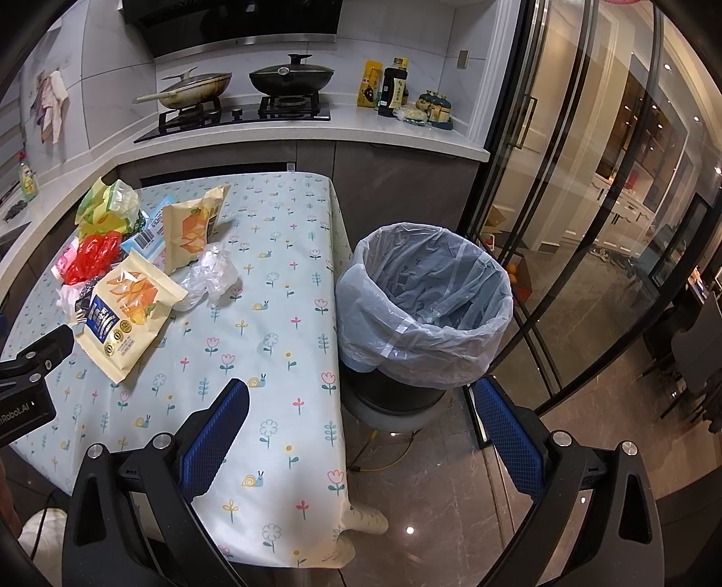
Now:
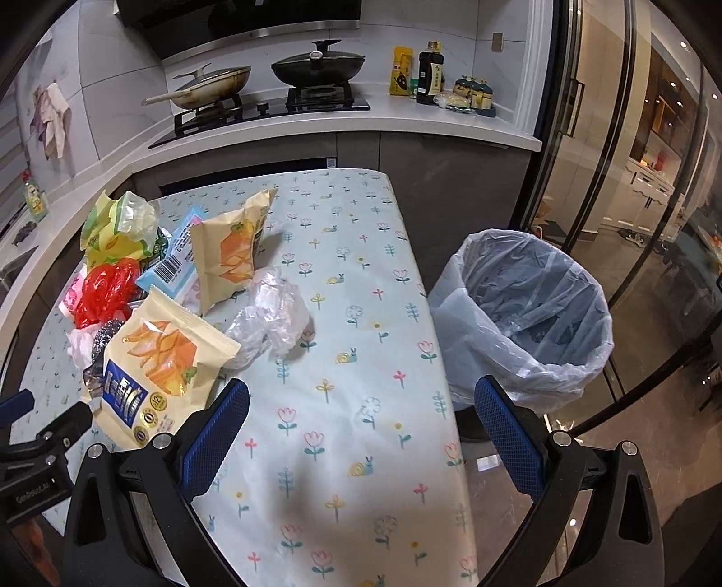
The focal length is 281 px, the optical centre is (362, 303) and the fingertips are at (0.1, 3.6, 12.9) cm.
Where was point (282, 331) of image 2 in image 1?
[216, 281]
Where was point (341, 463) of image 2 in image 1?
[243, 377]
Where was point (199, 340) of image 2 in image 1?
[159, 286]
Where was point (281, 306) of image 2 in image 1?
[216, 264]
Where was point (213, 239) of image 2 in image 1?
[178, 218]
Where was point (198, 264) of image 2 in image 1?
[166, 237]
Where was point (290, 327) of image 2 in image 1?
[221, 278]
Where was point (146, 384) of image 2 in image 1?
[119, 313]
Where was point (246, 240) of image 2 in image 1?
[202, 221]
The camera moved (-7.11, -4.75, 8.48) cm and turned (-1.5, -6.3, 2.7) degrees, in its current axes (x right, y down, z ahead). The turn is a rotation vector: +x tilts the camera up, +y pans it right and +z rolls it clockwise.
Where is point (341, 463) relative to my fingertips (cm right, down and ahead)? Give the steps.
Same point in image 1: (243, 377)
Lens distortion: too large to triangulate
Estimated depth ~ 18.4 cm
Right of the camera ~ -1.6 cm
Down from the camera ~ 11.9 cm
Offset = (right, down, depth) - fingertips = (-1.6, 11.9, 18.4) - (0.1, 3.6, 12.9) = (-1.7, 8.3, 5.5) cm
Would the fingertips close on that exact spot? no
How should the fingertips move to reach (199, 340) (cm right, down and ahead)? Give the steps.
Same point in image 1: (159, 286)
Lens distortion: too large to triangulate
Estimated depth ~ 20.4 cm
Right of the camera ~ -13.7 cm
Down from the camera ~ 3.1 cm
Offset = (right, down, depth) - fingertips = (-13.7, 3.1, 20.4) - (0.1, 3.6, 12.9) = (-13.8, -0.5, 7.5) cm
Would the fingertips close on that exact spot? no
